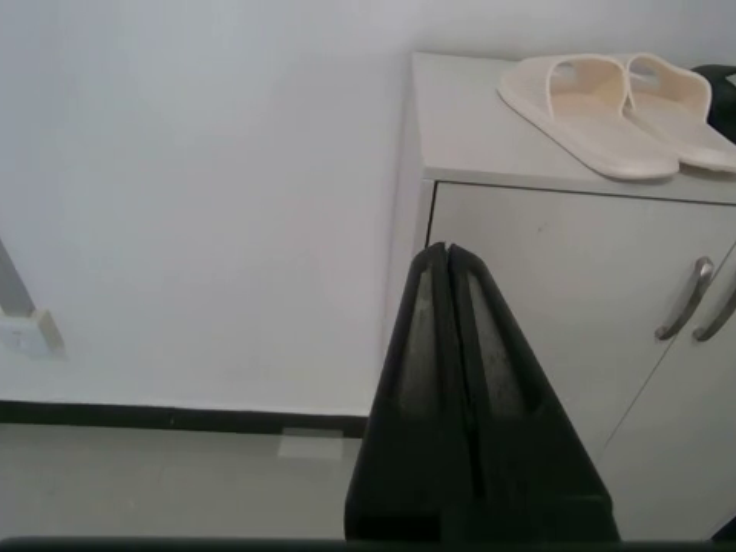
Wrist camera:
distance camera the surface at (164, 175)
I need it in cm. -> That's 71.3 centimetres.
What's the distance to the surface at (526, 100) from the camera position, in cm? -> That's 44.6 centimetres.
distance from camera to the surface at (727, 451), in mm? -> Around 619 millimetres.
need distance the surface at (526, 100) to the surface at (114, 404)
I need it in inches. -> They're about 38.4 inches apart.
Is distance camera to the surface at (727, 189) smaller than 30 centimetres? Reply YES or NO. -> NO
